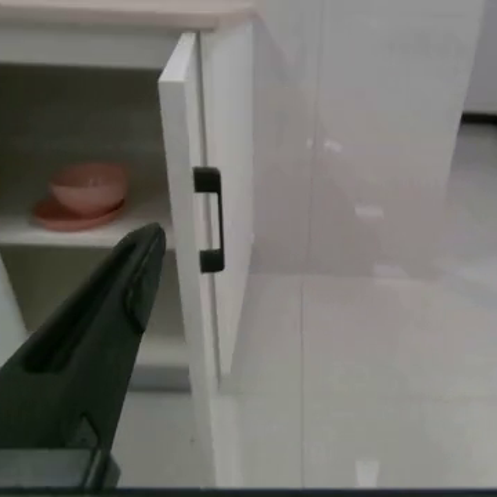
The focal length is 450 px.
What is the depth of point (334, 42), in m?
1.167
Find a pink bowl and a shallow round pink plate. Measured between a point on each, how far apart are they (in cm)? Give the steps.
Pink bowl: pixel (87, 187), depth ≈ 88.3 cm
Shallow round pink plate: pixel (54, 216), depth ≈ 82.9 cm
Gap across the image ≈ 7.1 cm
Depth gap = 88.3 - 82.9 = 5.4 cm
Straight-line distance = √(gap across the image² + depth gap²) = √(7.1² + 5.4²) = 8.9 cm
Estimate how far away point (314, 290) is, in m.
1.347
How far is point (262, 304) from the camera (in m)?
1.277
